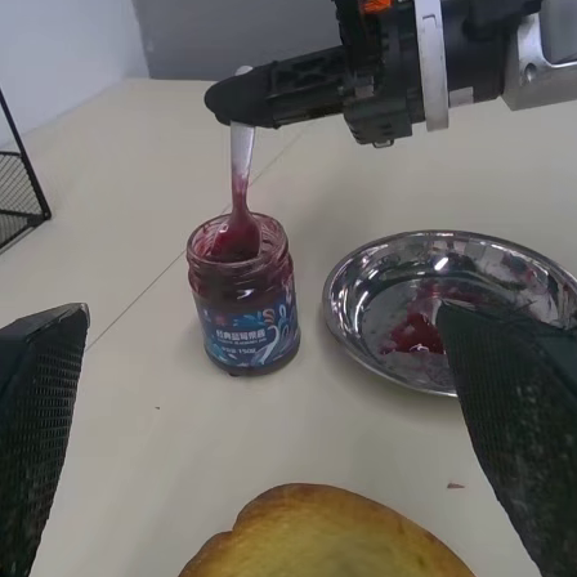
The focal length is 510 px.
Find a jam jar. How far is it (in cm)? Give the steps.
Pixel: (245, 298)
Edge pixels: (194, 299), (294, 289)
Size in the image = √((294 − 194)² + (299 − 289)²) = 100 px
Physical size ≈ 5.3 cm
Distance = focal length × physical size / size in the image = 510 × 5.3 / 100 = 27.0 cm
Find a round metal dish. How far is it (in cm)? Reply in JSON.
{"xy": [397, 277], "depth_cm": 31.7}
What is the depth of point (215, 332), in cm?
27.2
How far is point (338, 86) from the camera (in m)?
0.22
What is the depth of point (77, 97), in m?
0.78
